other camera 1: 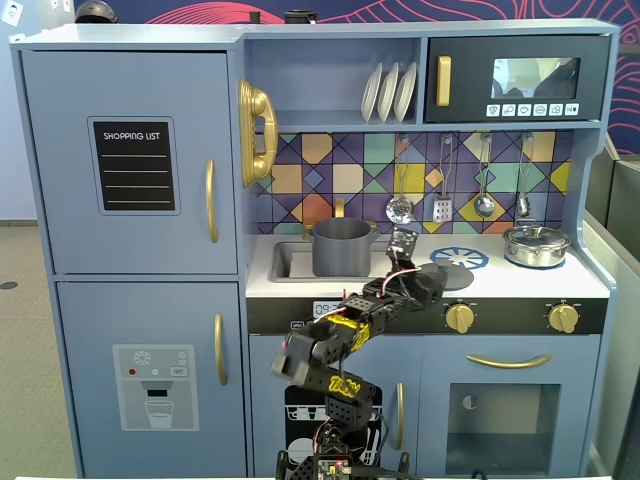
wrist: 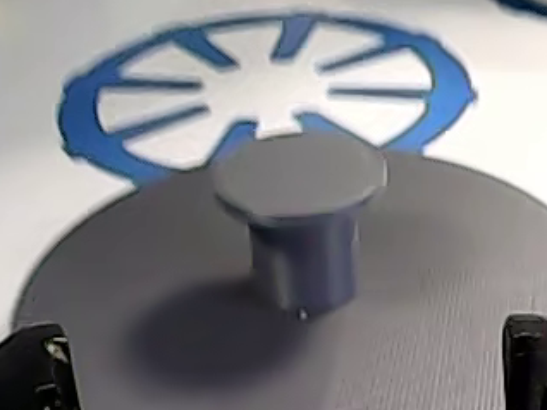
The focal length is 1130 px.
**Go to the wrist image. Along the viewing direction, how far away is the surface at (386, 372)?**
169 millimetres

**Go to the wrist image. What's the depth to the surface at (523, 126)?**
245 millimetres

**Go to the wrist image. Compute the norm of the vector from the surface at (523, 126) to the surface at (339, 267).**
86 millimetres

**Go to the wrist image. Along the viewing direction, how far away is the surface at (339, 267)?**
177 millimetres

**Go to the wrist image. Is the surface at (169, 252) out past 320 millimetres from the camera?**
Nope

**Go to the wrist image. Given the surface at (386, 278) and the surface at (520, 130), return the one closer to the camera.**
The surface at (386, 278)

